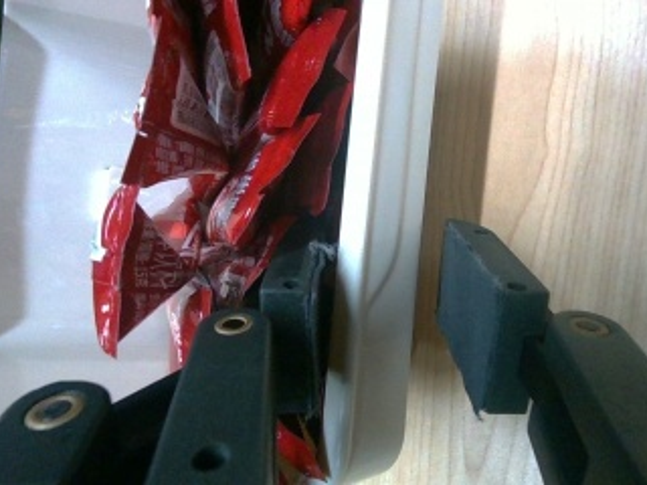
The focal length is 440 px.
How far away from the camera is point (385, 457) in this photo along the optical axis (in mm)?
80

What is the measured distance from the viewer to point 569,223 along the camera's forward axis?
0.344 ft

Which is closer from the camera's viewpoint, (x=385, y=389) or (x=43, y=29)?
(x=385, y=389)

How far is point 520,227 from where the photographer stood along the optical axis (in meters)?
0.12

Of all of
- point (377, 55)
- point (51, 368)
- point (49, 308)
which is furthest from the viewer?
point (49, 308)

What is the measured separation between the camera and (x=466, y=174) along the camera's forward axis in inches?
5.18

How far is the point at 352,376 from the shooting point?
75mm

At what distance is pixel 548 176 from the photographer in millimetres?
109

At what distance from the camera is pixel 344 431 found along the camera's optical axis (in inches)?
2.95

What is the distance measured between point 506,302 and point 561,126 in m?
0.06

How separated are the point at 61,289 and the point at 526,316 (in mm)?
184

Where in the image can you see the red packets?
(229, 130)

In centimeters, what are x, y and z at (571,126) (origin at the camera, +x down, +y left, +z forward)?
(-2.9, -6.1, 10.5)

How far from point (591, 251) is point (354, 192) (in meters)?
0.06

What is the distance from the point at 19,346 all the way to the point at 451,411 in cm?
16.1

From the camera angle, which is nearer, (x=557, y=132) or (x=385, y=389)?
(x=385, y=389)

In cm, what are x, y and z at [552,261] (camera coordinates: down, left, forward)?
(0.5, -5.8, 10.8)

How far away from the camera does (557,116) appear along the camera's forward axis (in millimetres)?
108
